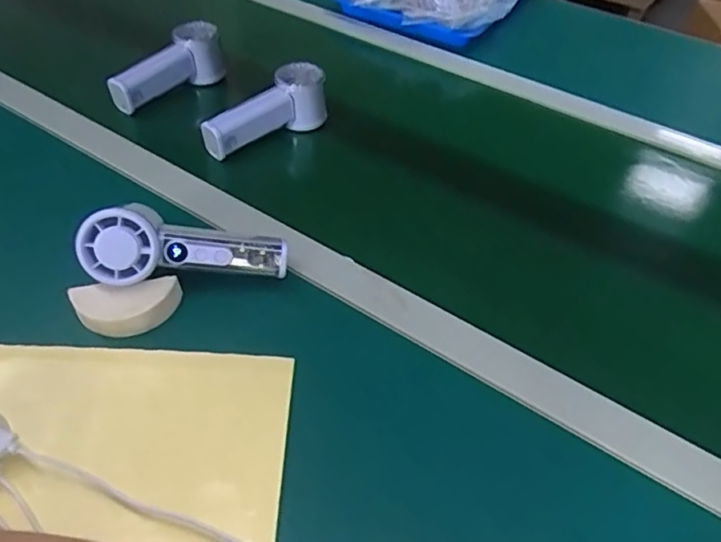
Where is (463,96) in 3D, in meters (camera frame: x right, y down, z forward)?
(0.151, -0.256, 0.826)

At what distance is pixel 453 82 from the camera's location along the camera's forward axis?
2.704ft

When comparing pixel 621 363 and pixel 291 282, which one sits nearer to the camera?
pixel 291 282

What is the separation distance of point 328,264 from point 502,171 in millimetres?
442

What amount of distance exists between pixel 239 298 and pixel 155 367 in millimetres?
81

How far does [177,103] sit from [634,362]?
80.9 cm

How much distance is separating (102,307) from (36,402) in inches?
3.06

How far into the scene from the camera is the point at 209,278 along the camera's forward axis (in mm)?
447

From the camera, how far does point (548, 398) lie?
41.4 centimetres

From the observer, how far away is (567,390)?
1.346 feet

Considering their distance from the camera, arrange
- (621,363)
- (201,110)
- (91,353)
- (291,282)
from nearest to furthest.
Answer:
(91,353), (291,282), (201,110), (621,363)

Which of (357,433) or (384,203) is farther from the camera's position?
(384,203)

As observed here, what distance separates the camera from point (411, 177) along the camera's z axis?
2.616ft

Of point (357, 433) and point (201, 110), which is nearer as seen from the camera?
point (357, 433)

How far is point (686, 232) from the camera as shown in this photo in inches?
34.71

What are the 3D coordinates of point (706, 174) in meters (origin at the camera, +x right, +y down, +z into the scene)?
(0.515, -0.143, 0.836)

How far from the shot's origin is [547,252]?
35.02 inches

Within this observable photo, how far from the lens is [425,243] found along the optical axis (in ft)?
2.837

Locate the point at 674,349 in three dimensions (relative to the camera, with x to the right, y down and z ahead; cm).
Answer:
(51.2, 12.7, 91.8)

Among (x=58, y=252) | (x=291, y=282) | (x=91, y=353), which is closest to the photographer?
(x=91, y=353)

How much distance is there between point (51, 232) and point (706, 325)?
1033mm

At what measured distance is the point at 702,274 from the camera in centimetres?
89.6

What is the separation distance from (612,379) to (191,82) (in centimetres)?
79.6
